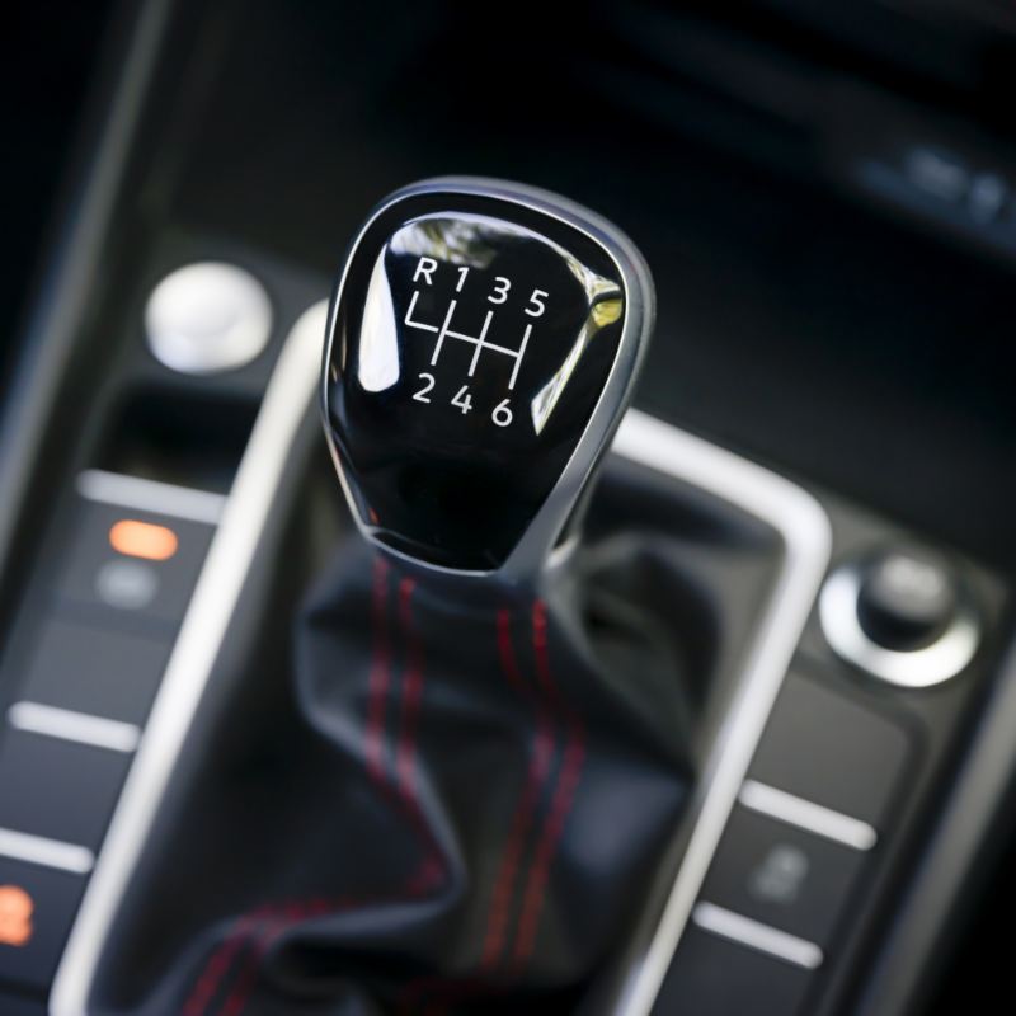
Query: Okay, the surface at (x=704, y=100) versus the black button at pixel (x=782, y=876): which one's closer to the camera?
A) the black button at pixel (x=782, y=876)
B) the surface at (x=704, y=100)
Result: A)
Query: Estimate the distance that separates the chrome trim ring on knob at pixel (x=893, y=659) and the black button at pixel (x=782, y=876).
A) 1.3 cm
B) 2.6 cm
C) 5.4 cm
D) 0.6 cm
Result: C)
Query: How far away from the viewer does the chrome trim ring on knob at pixel (x=893, y=659) sit?
A) 47.8 cm
B) 32.2 cm
Result: A)
Query: Estimate the distance from the camera to the surface at (x=4, y=490).
A) 183.2 cm
B) 47.7 cm
C) 93.5 cm
Result: B)
Query: Can you measure the surface at (x=704, y=100) to the surface at (x=221, y=737)?
A) 9.8 cm
B) 45.9 cm
C) 21.2 cm
Result: C)
